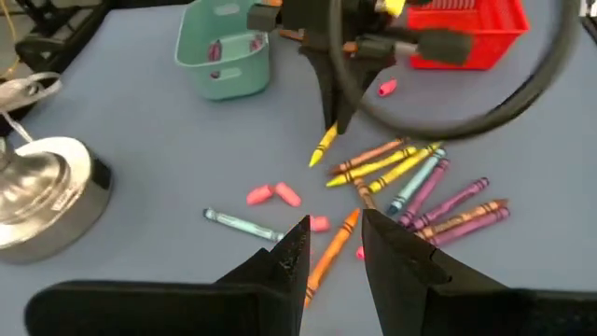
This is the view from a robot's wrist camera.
nearest to cam (the surface at column 84, row 169|the orange crayon @ column 333, row 245) = the orange crayon @ column 333, row 245
real distance the orange crayon @ column 333, row 245 to the surface at column 369, row 243 = 6 in
range to the surface at column 189, row 68 = 13 in
estimated depth of the surface at column 316, row 286 = 9 in
more remote of the surface at column 18, row 314 and the surface at column 369, row 243 = the surface at column 18, row 314
the surface at column 47, row 150 distance from lens = 12 in
measured depth of the surface at column 134, row 261 = 10 in
the surface at column 189, row 68–the surface at column 47, row 150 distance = 7 in
